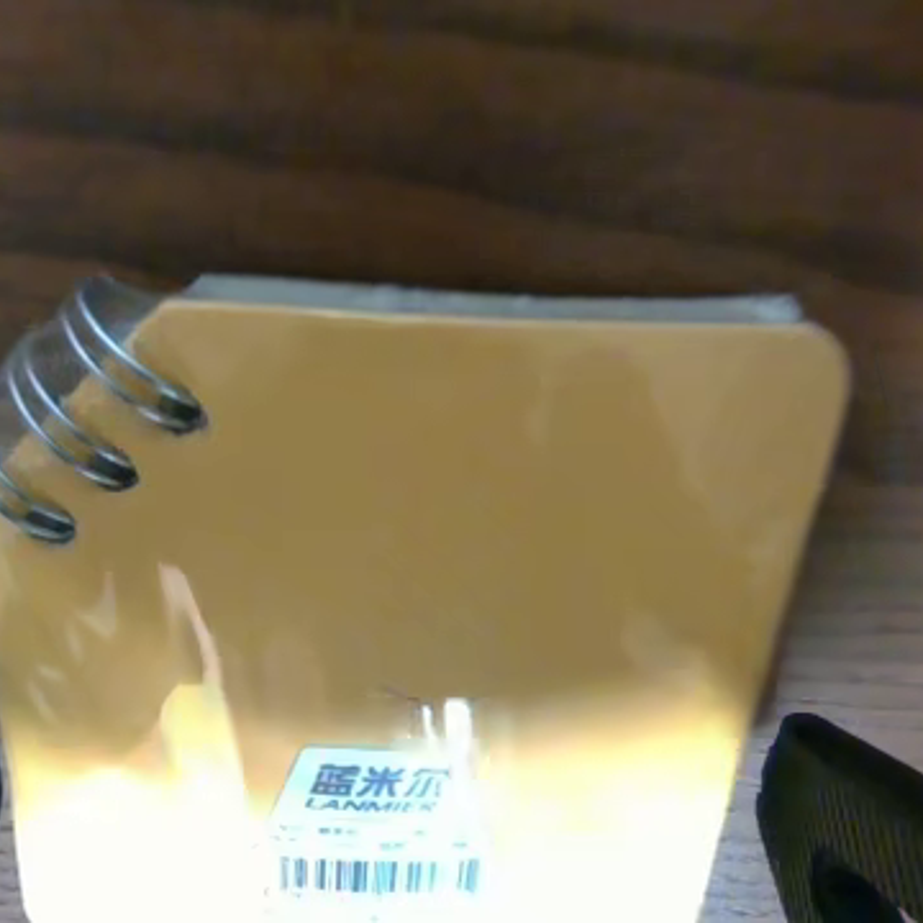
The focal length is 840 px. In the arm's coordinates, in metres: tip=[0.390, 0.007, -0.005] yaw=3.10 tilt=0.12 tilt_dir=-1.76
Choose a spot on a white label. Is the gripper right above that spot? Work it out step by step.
White label: pixel (375, 821)
Going straight down, the gripper lands at: (364, 756)
Offset right in the picture ≈ 0.001 m
Offset up in the picture ≈ -0.001 m
Picture right, in the arm's axes = (cos(yaw), sin(yaw)) = (cos(3.10), sin(3.10)) = (-0.999, 0.042)
Picture up, in the arm's axes = (-sin(yaw), cos(yaw)) = (-0.042, -0.999)
Move = offset right × picture right + offset up × picture up = 0.001 × (-0.999, 0.042) + (-0.001) × (-0.042, -0.999) = (-0.001, 0.001) m
New position = tip + move = (0.390, 0.007) + (-0.001, 0.001) = (0.389, 0.008) m
Length of the move = √((-0.001)² + 0.001²) = 0.001 m
Lined up (within 0.02 m)? 0.001 < 0.02, so yes
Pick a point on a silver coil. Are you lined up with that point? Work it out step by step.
Silver coil: pixel (73, 349)
Going straight down, the gripper lands at: (364, 756)
Offset right in the picture ≈ -0.027 m
Offset up in the picture ≈ 0.048 m
Picture right, in the arm's axes = (cos(yaw), sin(yaw)) = (cos(3.10), sin(3.10)) = (-0.999, 0.042)
Picture up, in the arm's axes = (-sin(yaw), cos(yaw)) = (-0.042, -0.999)
Move = offset right × picture right + offset up × picture up = -0.027 × (-0.999, 0.042) + 0.048 × (-0.042, -0.999) = (0.025, -0.049) m
New position = tip + move = (0.390, 0.007) + (0.025, -0.049) = (0.415, -0.042) m
Length of the move = √(0.025² + (-0.049)²) = 0.055 m
Lined up (within 0.02 m)? 0.055 ≥ 0.02, so no
